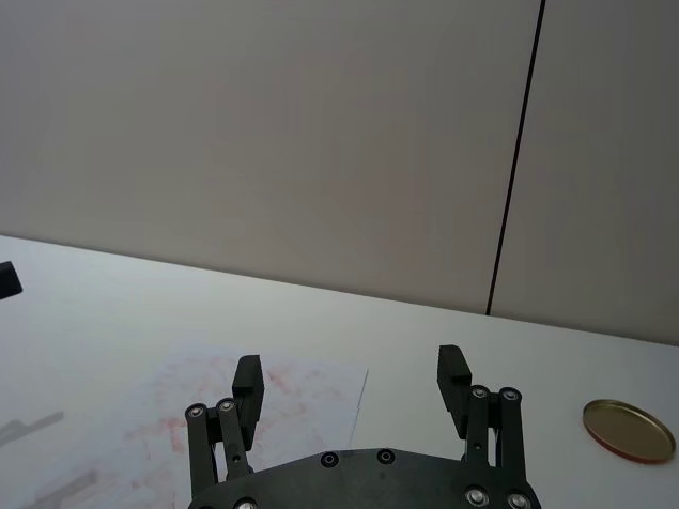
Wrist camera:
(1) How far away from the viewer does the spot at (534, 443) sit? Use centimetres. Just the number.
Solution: 33.7
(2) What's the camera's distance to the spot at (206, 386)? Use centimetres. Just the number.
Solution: 37.4
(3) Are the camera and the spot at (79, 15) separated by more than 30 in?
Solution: No.
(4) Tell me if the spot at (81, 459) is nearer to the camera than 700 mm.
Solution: Yes.
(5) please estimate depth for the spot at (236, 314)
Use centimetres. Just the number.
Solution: 48.6
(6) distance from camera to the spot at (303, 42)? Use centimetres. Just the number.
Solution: 46.2
